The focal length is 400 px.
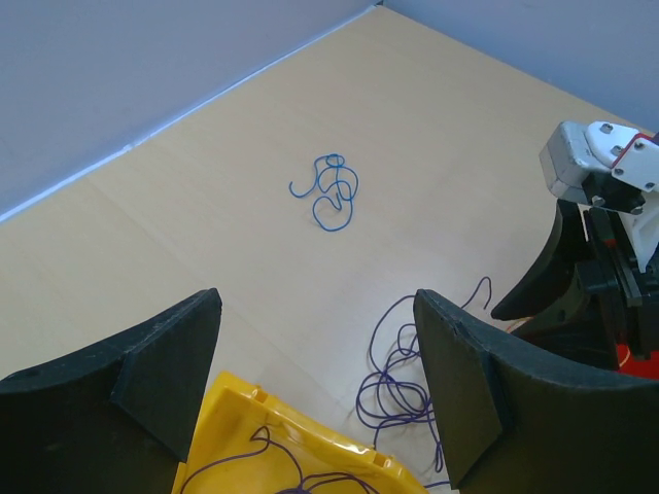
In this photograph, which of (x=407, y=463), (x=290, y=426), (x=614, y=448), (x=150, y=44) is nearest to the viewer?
(x=614, y=448)

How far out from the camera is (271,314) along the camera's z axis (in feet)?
1.274

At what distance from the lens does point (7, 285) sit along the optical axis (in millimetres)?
385

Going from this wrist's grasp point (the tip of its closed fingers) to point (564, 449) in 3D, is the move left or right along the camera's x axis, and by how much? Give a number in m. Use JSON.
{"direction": "right", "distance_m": 0.040}

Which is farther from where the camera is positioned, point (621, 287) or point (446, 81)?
point (446, 81)

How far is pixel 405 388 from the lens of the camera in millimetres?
358

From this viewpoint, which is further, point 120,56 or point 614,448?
point 120,56

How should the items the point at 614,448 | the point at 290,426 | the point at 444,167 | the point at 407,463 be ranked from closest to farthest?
the point at 614,448
the point at 290,426
the point at 407,463
the point at 444,167

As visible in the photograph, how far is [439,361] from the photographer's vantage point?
11.5 cm

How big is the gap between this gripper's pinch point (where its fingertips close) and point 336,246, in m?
0.289

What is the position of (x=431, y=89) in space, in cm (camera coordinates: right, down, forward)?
(15.1, -24.8, 60.8)

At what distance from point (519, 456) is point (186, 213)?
0.432 meters

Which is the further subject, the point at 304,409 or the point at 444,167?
the point at 444,167

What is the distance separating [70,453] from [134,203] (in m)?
0.433

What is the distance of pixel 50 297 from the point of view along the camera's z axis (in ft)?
1.249

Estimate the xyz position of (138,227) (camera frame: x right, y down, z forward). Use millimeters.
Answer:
(-209, -27, 432)

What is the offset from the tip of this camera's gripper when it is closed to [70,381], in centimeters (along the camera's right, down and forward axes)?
(-3.9, 0.6, -8.2)

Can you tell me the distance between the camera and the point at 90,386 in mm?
70

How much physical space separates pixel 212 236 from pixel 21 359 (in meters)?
0.200

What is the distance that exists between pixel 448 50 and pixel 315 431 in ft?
2.113

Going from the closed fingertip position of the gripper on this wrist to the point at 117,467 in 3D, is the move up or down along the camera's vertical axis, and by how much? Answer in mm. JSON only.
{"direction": "down", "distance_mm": 26}

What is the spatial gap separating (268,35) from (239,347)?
45.5 cm

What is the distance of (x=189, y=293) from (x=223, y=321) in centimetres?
4.6

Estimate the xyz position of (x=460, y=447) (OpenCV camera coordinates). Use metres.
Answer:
(0.031, 0.047, 0.098)

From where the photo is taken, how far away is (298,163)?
50.1 centimetres

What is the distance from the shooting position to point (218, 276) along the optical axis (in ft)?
1.336

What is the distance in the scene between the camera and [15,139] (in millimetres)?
397
